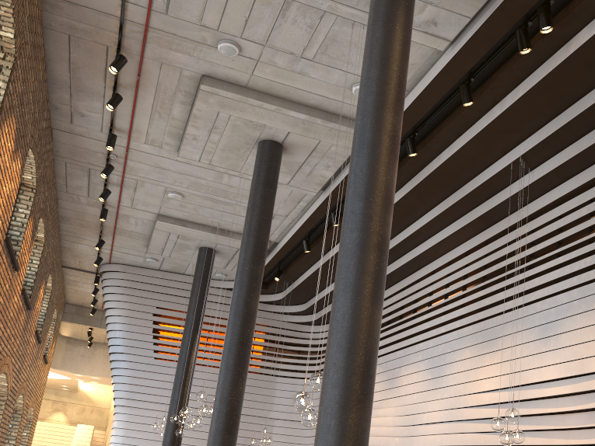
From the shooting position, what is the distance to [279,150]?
1008 cm

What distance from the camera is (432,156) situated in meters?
9.70

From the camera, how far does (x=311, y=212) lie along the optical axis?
40.1 feet

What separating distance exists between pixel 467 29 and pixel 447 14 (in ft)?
1.31

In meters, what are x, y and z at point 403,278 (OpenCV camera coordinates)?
(2.04, 1.07, 13.14)

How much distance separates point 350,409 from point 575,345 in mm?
4212

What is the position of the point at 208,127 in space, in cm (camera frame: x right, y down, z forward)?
(-127, -134, 999)

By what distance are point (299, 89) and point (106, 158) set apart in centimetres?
428

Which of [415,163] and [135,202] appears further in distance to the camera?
[135,202]

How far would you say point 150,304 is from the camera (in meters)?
17.3

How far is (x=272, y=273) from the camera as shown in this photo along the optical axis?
16.1 m

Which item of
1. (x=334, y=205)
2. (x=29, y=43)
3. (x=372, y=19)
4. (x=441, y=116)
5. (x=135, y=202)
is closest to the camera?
(x=372, y=19)

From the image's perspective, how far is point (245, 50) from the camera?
331 inches

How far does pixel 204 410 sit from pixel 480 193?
512 centimetres

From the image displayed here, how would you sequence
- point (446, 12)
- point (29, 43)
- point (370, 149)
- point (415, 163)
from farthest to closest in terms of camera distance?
point (415, 163) > point (29, 43) > point (446, 12) > point (370, 149)

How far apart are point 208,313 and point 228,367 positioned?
8.73 meters

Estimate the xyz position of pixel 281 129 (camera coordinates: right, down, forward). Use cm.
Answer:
(-22, -129, 973)

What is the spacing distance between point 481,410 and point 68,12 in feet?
23.9

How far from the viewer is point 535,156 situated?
8.59m

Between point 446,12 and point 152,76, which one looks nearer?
point 446,12

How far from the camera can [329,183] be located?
11805 mm

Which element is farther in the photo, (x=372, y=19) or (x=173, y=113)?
(x=173, y=113)

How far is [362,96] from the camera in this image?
18.1 ft
